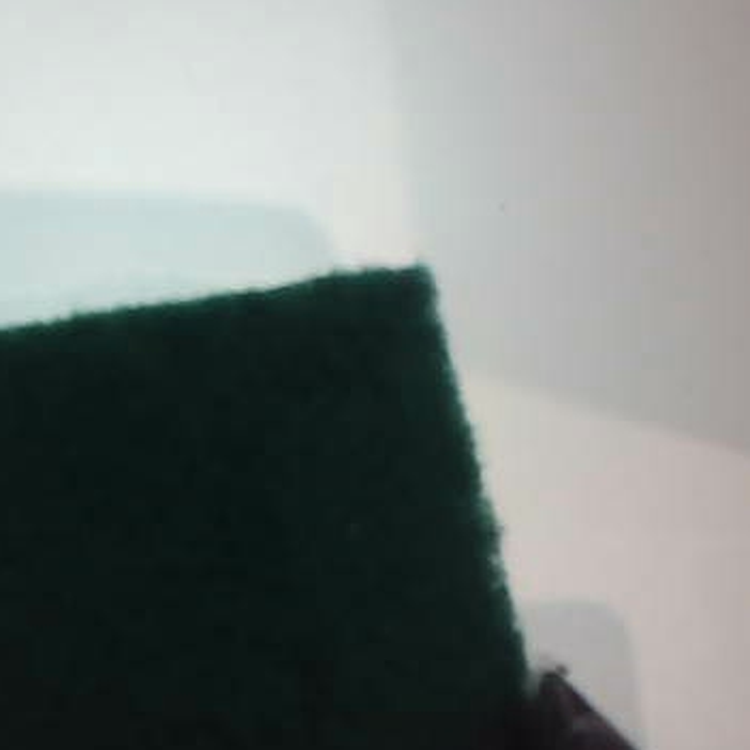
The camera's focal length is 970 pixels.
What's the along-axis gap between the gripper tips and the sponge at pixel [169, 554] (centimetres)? approximately 0.9 centimetres
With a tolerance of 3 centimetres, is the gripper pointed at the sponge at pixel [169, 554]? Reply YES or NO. YES
